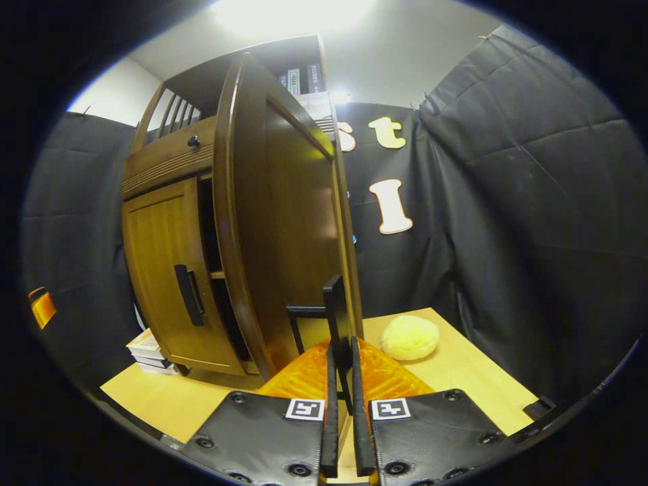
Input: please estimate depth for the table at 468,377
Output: About 0.355 m from the camera.
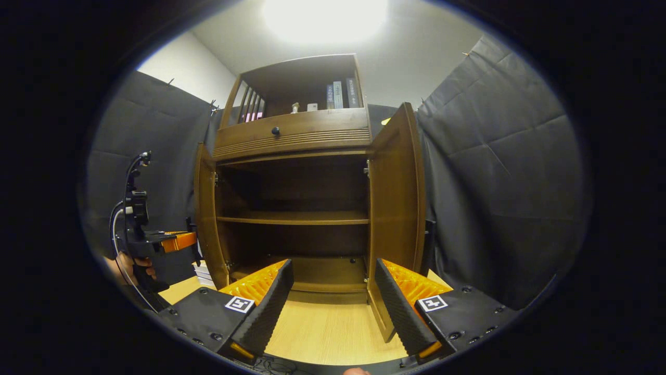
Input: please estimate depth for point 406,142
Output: About 0.194 m from the camera.
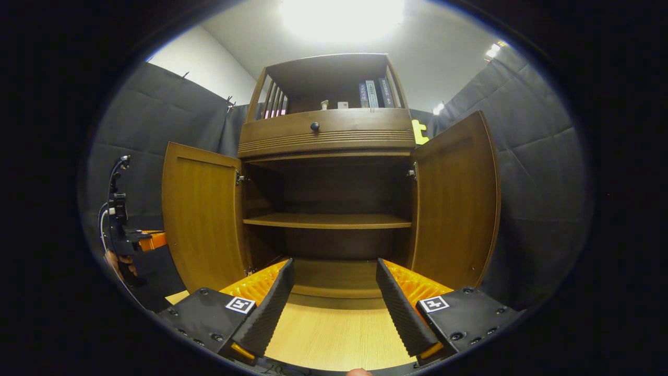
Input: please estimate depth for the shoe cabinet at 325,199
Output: About 0.807 m from the camera.
